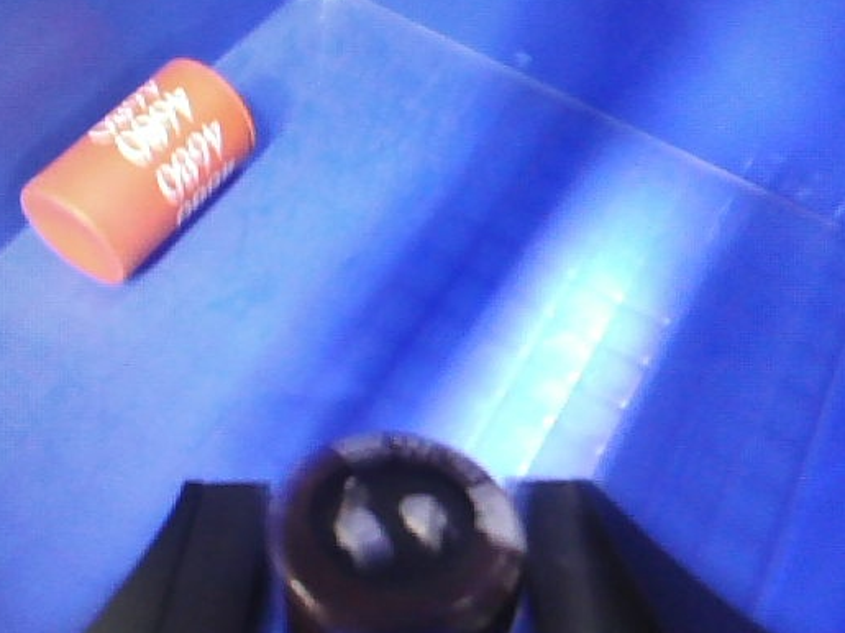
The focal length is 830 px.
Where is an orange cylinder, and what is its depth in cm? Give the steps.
Position in the image: (141, 166)
Opposite edges: (57, 252), (227, 82)
Span in the image = √((227 - 57)² + (252 - 82)²) = 240 px
Real span ≈ 9.3 cm
Depth = focal length × real span / span in the image = 830 × 9.3 / 240 = 32.2 cm
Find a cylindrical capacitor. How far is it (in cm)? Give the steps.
Position in the image: (397, 543)
Opposite edges: (284, 585), (520, 585)
Span in the image = 520 - 284 = 236 px
Real span ≈ 2.6 cm
Depth = focal length × real span / span in the image = 830 × 2.6 / 236 = 9.1 cm
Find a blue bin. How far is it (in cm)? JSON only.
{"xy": [648, 328], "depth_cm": 34.2}
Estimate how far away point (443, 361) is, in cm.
32.5
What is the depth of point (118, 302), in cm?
32.4
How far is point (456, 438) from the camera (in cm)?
30.8
